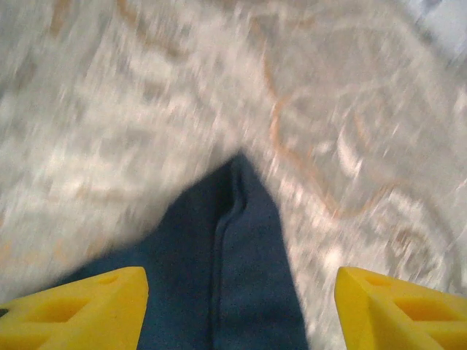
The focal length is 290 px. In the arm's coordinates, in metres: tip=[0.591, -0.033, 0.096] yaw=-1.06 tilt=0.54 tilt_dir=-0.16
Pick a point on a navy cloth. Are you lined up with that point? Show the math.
Navy cloth: at (213, 259)
Spot straight below the gripper: (198, 235)
Offset right in the picture ~ 0.009 m
Offset up in the picture ~ -0.014 m
Picture right, in the arm's axes = (cos(yaw), sin(yaw)) = (cos(-1.06), sin(-1.06)) = (0.489, -0.872)
Picture up, in the arm's axes = (-sin(yaw), cos(yaw)) = (0.872, 0.489)
Move = offset right * picture right + offset up * picture up = 0.009 * (0.489, -0.872) + (-0.014) * (0.872, 0.489) = (-0.008, -0.015) m
New position = tip + move = (0.591, -0.033) + (-0.008, -0.015) = (0.583, -0.048) m
Distance to move = sqrt((-0.008)**2 + (-0.015)**2) = 0.017 m
Lined up (within 0.02 m)? 0.017 < 0.02, so yes
